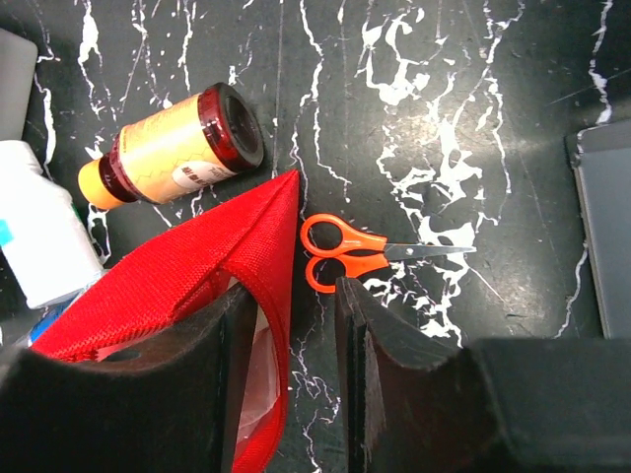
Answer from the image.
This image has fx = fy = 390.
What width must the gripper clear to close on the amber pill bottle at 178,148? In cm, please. 4.2 cm
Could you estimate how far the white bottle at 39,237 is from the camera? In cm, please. 22.4 cm
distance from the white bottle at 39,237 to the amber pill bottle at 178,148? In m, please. 0.113 m
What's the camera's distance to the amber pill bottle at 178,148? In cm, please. 18.4 cm
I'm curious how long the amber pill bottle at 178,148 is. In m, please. 0.104 m
